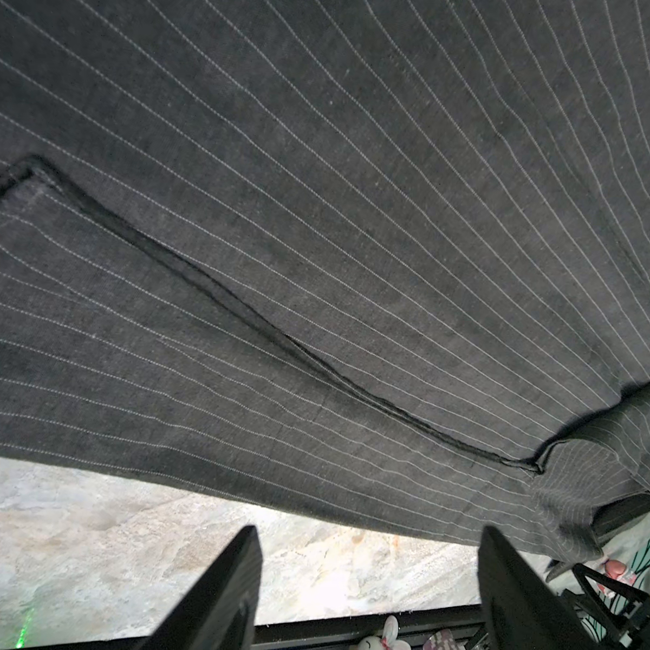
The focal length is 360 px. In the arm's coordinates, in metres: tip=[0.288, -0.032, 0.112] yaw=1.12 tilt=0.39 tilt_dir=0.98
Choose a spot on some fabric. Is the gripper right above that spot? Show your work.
Fabric: at (442, 278)
Going straight down, the gripper lands at: (283, 343)
Error right in the image ≈ 0.088 m
Error up in the image ≈ 0.018 m
Image right, in the arm's axes = (cos(yaw), sin(yaw)) = (cos(1.12), sin(1.12)) = (0.436, 0.900)
Image up, in the arm's axes = (-sin(yaw), cos(yaw)) = (-0.900, 0.436)
Move = error right × image right + error up × image up = 0.088 × (0.436, 0.900) + 0.018 × (-0.900, 0.436) = (0.022, 0.087) m
Goal = tip + move = (0.288, -0.032) + (0.022, 0.087) = (0.310, 0.055) m
Distance to move = √(0.022² + 0.087²) = 0.090 m
Lined up (within 0.02 m)? 0.090 ≥ 0.02, so no
